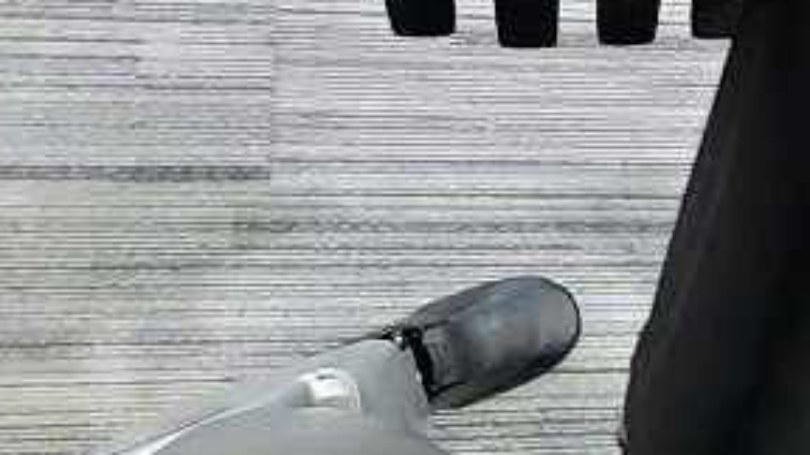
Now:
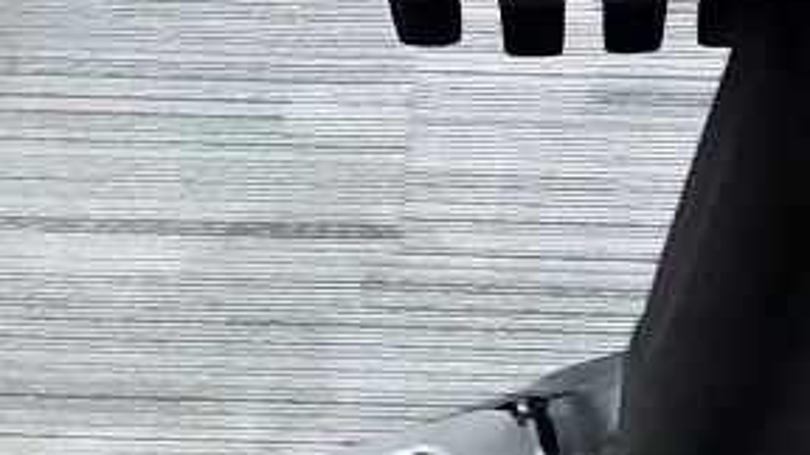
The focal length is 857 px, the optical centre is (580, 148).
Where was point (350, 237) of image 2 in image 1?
[216, 179]
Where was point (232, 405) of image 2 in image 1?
[101, 349]
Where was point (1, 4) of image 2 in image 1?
out of view
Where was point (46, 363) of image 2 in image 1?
out of view
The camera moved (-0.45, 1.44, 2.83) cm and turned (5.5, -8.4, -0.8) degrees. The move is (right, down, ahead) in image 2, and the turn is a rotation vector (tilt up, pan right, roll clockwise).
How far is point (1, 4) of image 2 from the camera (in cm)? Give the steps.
Match in image 1: out of view, so can't triangulate
Depth ≈ 63.4 cm
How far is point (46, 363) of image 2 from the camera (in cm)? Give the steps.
Match in image 1: out of view, so can't triangulate
Depth ≈ 55.9 cm
